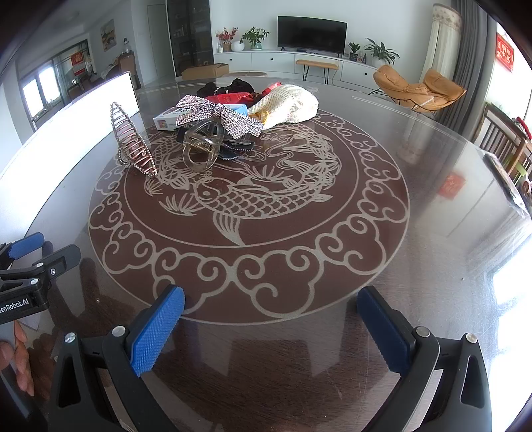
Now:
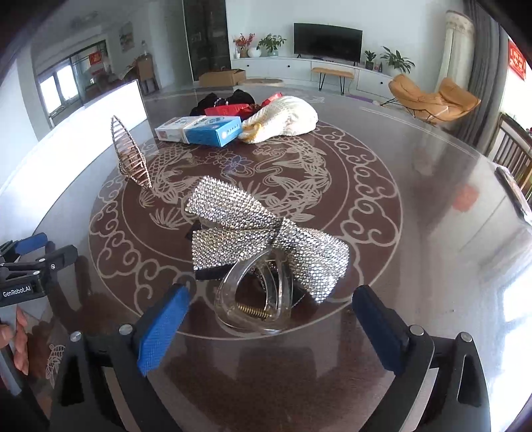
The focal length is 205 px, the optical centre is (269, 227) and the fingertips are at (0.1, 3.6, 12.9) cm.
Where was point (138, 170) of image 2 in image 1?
[141, 158]
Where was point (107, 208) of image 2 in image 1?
[108, 200]
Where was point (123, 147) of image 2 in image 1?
[124, 134]
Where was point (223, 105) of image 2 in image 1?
[224, 94]
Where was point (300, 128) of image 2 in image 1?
[303, 116]
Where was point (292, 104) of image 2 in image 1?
[296, 92]
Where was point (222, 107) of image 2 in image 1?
[223, 96]
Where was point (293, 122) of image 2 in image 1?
[297, 110]
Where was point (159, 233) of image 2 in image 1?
[174, 220]
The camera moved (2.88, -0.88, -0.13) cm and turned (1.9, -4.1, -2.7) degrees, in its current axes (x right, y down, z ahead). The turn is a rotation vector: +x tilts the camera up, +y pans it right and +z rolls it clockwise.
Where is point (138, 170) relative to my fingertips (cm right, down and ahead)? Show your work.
In image 1: (141, 158)
Lens distortion: too large to triangulate
Depth ~ 18.4 cm
Right of the camera ~ -14.2 cm
Down from the camera ~ -6.3 cm
Offset = (right, down, depth) - fingertips = (-14.2, -6.3, 18.4) - (0.1, 3.6, 12.9) = (-14.3, -9.9, 5.5) cm
Between the fingers? no
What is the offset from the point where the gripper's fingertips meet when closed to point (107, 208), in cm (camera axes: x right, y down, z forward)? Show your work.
In image 1: (108, 200)
Lens distortion: too large to triangulate
Depth ~ 17.9 cm
Right of the camera ~ -18.4 cm
Down from the camera ~ -2.2 cm
Offset = (right, down, depth) - fingertips = (-18.4, -2.2, 17.9) - (0.1, 3.6, 12.9) = (-18.5, -5.8, 5.0) cm
Between the fingers? no
